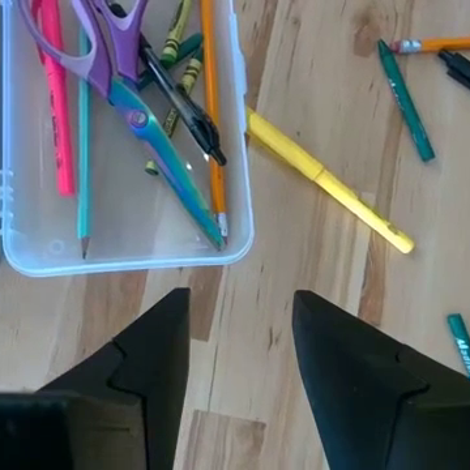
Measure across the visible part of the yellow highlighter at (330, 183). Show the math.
Real size ≈ 13.0 cm
Edges: (247, 119), (413, 248)
Size in the image = sqrt((413 - 247)^2 + (248 - 119)^2) = 210 px
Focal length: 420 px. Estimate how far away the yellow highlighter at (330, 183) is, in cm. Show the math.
Distance from the camera = focal length * real size / size in the image = 420 * 13.0 / 210 = 26.0 cm
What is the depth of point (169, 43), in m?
0.27
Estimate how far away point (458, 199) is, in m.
0.28
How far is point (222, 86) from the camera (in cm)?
27.5
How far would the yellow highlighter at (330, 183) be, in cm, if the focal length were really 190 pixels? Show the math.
Distance from the camera = focal length * real size / size in the image = 190 * 13.0 / 210 = 11.8 cm
